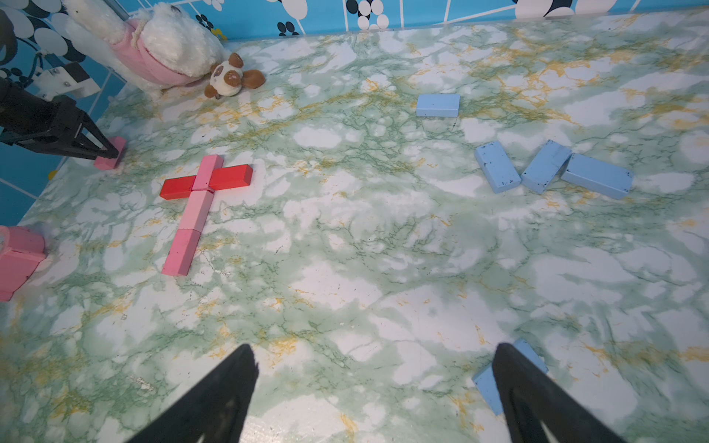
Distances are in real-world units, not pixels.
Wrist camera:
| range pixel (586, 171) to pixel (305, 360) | 0.370 meters. |
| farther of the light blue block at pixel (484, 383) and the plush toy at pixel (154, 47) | The plush toy. |
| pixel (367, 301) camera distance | 0.280 meters. |
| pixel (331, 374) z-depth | 0.256 meters. |
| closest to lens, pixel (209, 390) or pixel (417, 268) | Pixel (209, 390). |
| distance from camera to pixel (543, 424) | 0.065 meters. |
